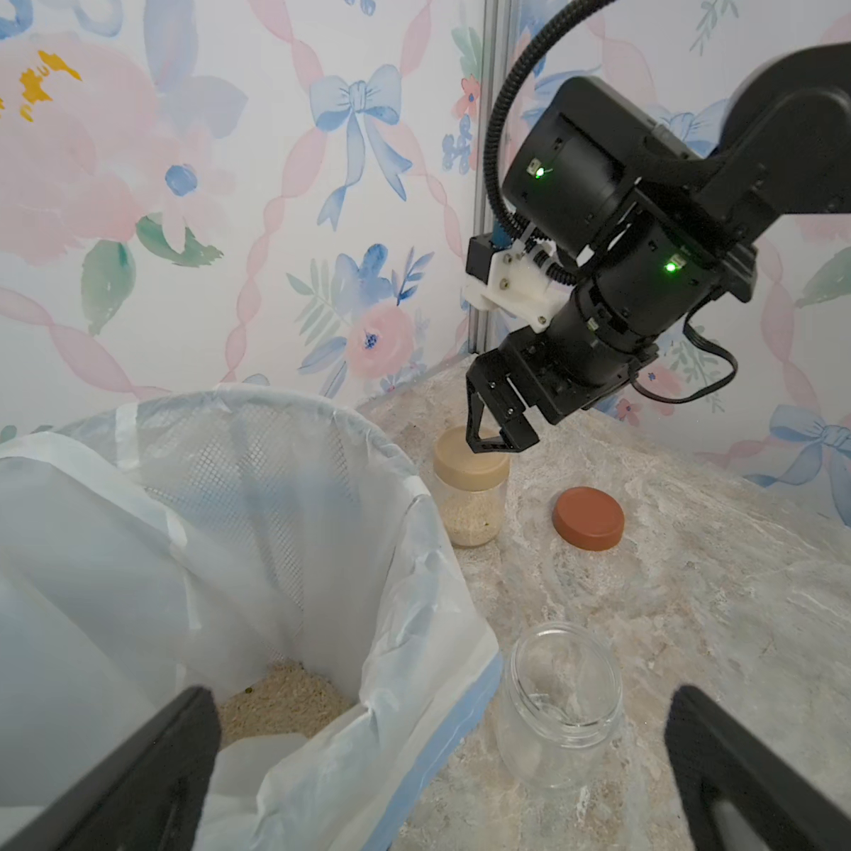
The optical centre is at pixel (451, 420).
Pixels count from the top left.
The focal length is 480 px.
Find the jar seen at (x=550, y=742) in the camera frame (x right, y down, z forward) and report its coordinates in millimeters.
(71, 193, 316)
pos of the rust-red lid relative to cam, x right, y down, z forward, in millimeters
(169, 91, 556)
